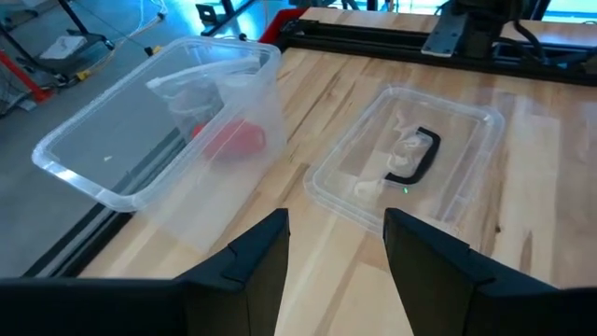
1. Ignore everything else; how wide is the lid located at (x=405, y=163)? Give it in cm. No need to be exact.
Around 19 cm, I'd say.
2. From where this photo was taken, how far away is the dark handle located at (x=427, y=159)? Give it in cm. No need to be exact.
41 cm from the camera.
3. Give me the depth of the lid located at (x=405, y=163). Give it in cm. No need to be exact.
Depth: 41 cm.
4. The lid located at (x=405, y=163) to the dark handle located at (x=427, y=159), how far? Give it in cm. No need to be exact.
Somewhere around 3 cm.
